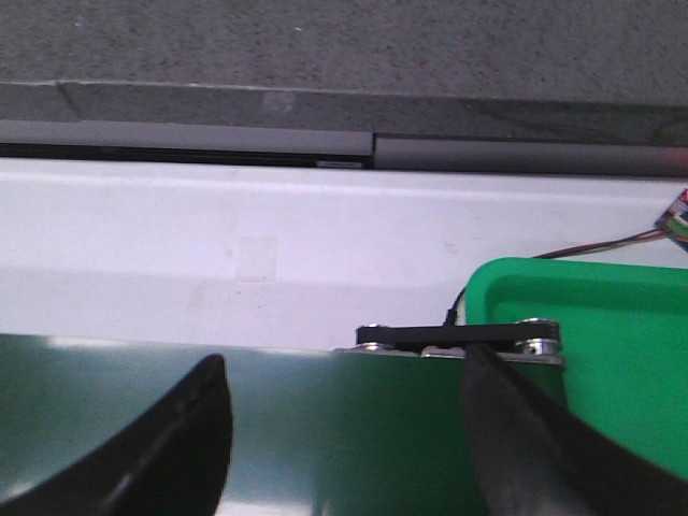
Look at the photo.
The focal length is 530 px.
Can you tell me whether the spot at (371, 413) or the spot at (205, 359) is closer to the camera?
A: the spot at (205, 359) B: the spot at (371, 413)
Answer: A
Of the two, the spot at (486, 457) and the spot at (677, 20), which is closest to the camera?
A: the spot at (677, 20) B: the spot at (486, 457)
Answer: B
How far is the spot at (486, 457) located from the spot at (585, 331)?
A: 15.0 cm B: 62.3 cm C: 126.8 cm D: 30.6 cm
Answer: D
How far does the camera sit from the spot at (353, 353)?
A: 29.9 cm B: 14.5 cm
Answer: A
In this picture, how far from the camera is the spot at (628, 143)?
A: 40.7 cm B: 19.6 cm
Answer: A
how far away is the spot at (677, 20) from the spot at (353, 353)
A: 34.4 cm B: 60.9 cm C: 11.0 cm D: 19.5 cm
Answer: A
